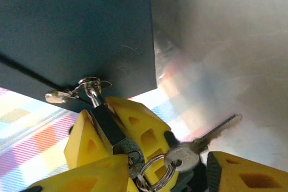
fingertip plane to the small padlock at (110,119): 13 millimetres
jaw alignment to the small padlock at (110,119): left by 27 millimetres, up by 15 millimetres
